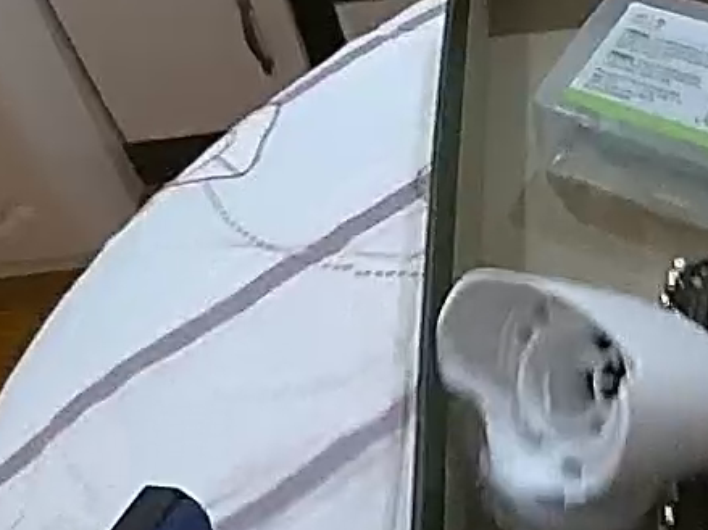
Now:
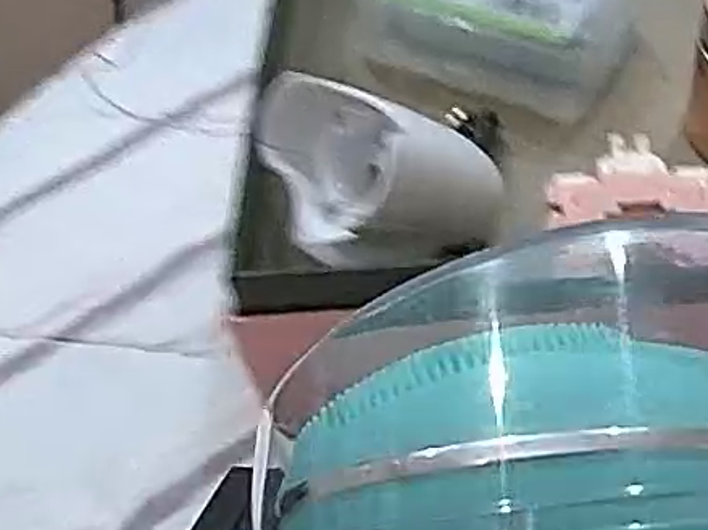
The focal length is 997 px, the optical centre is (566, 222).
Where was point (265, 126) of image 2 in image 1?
[443, 327]
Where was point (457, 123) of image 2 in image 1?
[678, 288]
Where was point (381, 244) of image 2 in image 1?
[609, 505]
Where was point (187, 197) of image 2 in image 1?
[342, 363]
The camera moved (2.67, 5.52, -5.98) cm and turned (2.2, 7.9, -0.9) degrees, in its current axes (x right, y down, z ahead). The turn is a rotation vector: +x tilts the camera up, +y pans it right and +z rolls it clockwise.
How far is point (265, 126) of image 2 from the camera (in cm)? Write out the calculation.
Same point in image 1: (443, 327)
Lens distortion: too large to triangulate
Depth ≈ 25.6 cm
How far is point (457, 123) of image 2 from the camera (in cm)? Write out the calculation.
Same point in image 1: (678, 288)
Lens distortion: small
Corrected for the turn = (678, 288) rotated by (-2.2, -7.9, 0.9) degrees = (539, 327)
Shift in y = 327 − 123 = 204 px
Pixels from centre = 327 − 222 = 105 px
Depth = (focal length × move down − pixels from centre × move ahead) / shift = (997 × 5.52 − 105 × (-5.98)) / 204 = (5503.44 − (-627.9)) / 204 = 6131.34 / 204 = 30.1 cm
